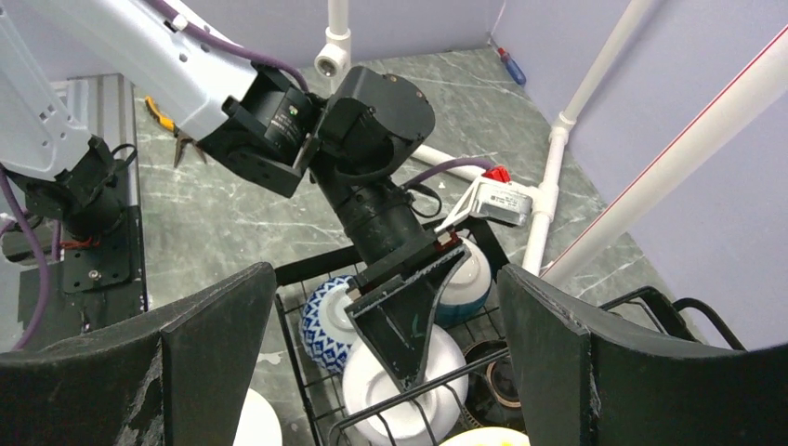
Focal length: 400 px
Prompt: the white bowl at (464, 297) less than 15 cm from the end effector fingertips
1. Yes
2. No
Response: 2

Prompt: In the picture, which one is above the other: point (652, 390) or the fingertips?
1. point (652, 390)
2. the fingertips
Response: 2

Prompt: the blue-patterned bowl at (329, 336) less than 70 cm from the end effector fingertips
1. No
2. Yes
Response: 2

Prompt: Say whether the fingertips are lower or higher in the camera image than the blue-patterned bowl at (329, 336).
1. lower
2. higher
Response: 2

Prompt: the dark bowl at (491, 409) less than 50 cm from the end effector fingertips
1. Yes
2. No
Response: 1

